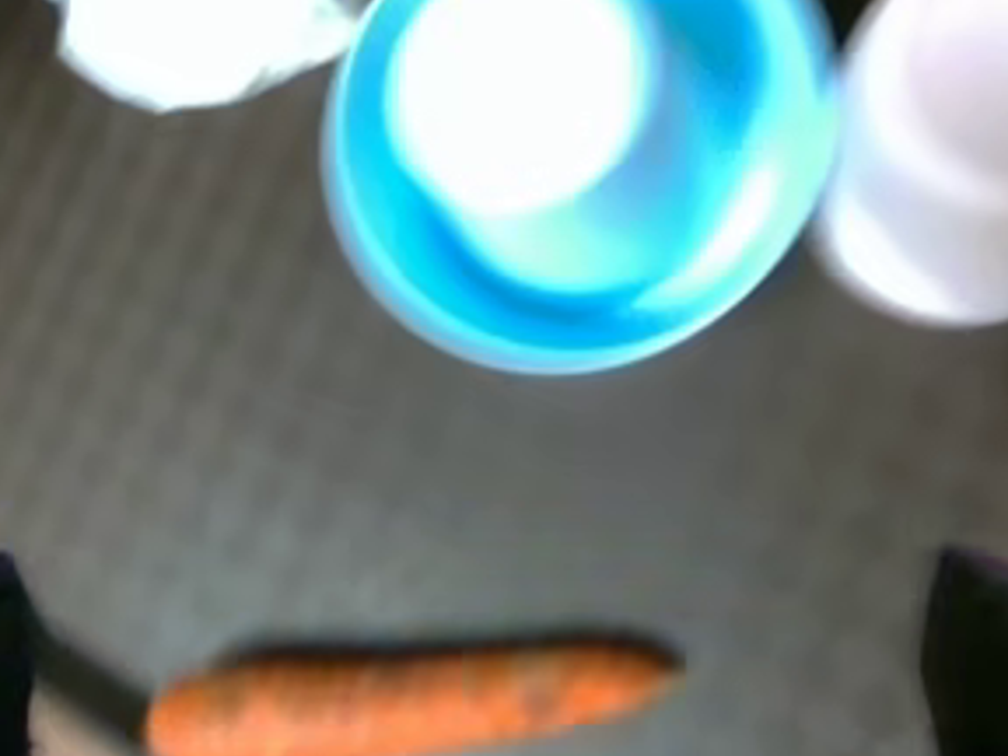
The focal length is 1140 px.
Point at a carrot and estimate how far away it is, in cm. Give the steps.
Position in the image: (278, 719)
Edges: (147, 738), (667, 660)
Size in pixels = sqrt((667 - 147)**2 + (738 - 660)**2) = 526 px
Real size ~ 13.3 cm
Distance from the camera = focal length * real size / size in pixels = 1140 * 13.3 / 526 = 28.8 cm
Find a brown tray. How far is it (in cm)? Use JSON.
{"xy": [85, 372], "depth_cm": 34.8}
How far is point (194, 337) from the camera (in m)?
0.340
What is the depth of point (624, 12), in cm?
22.8
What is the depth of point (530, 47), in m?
0.234
